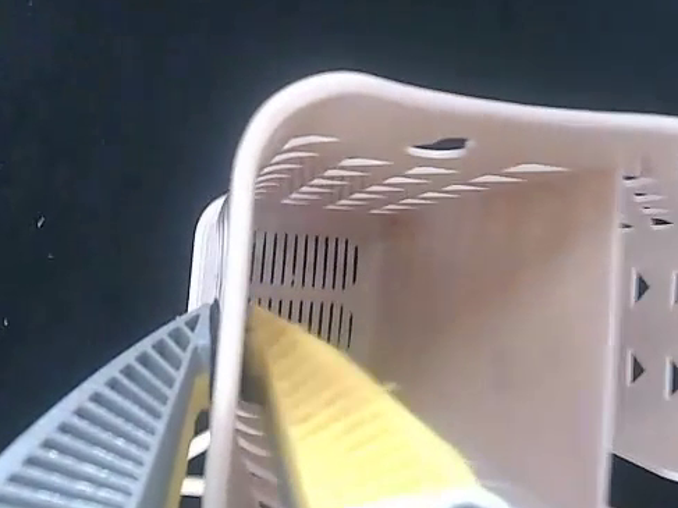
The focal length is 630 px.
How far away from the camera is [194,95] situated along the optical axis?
292mm

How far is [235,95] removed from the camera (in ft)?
0.984

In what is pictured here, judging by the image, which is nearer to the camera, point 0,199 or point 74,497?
point 74,497

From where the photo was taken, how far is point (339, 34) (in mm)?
321

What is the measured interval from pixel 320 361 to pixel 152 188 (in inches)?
7.70

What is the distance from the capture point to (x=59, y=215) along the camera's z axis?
0.898 ft

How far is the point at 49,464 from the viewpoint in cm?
8.4

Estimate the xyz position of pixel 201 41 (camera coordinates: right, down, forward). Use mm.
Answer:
(-66, -102, 294)

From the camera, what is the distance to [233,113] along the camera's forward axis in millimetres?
299

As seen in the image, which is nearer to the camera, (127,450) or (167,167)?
(127,450)

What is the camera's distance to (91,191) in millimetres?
277

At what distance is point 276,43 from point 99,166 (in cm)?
10.5

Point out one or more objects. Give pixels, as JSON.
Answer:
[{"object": "basket", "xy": [508, 290]}]

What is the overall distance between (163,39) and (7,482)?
0.249m

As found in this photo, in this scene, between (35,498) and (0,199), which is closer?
(35,498)

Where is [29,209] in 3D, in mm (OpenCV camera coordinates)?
(-137, -20, 271)

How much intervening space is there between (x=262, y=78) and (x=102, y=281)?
0.405ft

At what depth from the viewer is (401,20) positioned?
334mm
